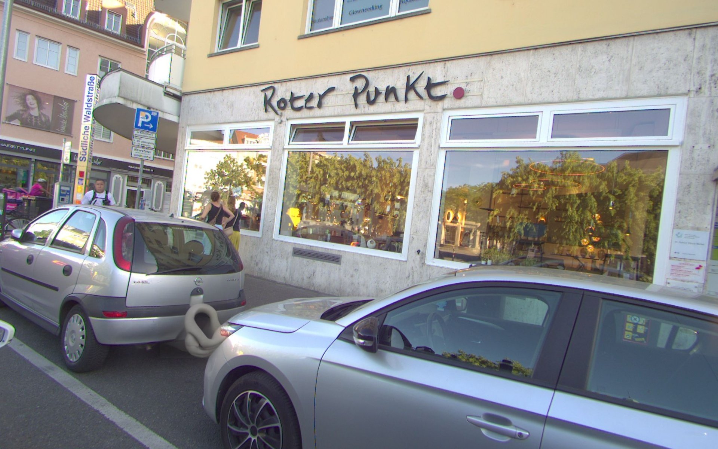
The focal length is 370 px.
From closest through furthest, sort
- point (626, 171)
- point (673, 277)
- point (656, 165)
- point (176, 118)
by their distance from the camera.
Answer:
point (673, 277), point (656, 165), point (176, 118), point (626, 171)

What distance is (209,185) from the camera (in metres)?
10.9

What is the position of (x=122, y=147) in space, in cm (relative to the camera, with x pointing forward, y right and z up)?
(2409, -1556, 547)

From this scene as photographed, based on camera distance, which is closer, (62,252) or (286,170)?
(62,252)

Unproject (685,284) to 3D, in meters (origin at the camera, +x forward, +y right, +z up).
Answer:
(4.66, 4.10, -0.60)

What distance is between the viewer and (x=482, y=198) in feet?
37.0

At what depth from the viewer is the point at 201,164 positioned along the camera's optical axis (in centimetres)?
1046

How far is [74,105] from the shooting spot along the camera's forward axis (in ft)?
73.6

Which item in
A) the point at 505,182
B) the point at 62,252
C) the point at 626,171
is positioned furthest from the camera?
the point at 505,182

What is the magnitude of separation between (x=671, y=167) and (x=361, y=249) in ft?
16.9

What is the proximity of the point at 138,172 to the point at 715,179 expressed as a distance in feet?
92.2

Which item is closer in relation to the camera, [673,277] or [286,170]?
[673,277]

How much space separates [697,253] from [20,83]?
29.8 meters

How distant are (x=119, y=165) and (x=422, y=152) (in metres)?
24.4

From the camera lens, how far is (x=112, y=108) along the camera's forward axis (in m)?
9.58

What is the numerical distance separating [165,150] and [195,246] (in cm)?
1433

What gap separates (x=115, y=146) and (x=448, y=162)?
2481 cm

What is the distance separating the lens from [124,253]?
3275mm

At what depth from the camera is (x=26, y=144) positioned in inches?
833

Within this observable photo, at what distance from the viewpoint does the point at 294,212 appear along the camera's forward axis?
8.64m

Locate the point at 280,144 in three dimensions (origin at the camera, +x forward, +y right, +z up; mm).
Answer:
(8257, -1789, 1936)

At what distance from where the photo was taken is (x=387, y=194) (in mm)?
12611

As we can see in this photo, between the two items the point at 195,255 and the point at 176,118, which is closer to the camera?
the point at 195,255
